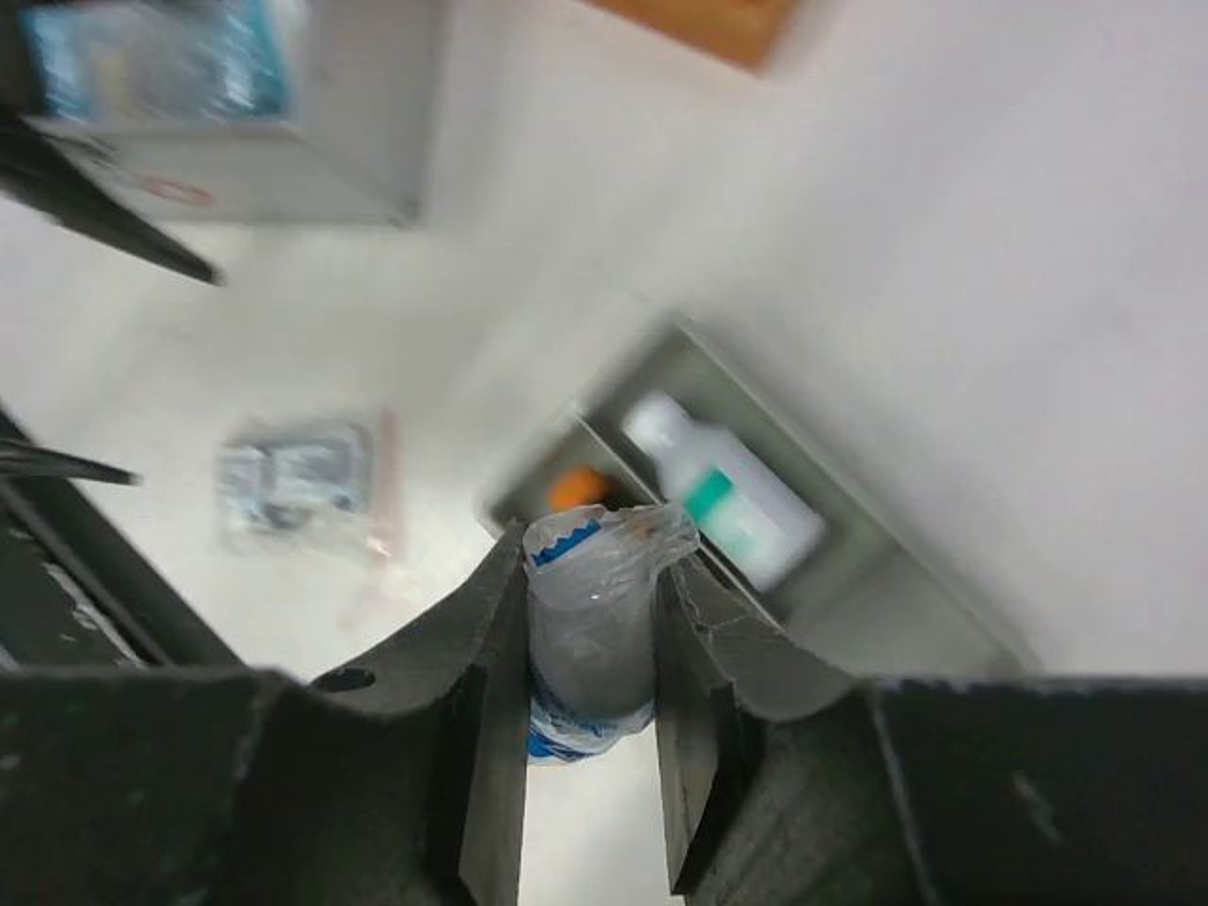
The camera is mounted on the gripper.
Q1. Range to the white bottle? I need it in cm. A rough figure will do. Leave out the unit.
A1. 33

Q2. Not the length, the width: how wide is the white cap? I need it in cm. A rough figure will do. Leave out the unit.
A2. 3

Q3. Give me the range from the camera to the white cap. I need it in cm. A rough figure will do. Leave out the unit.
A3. 35

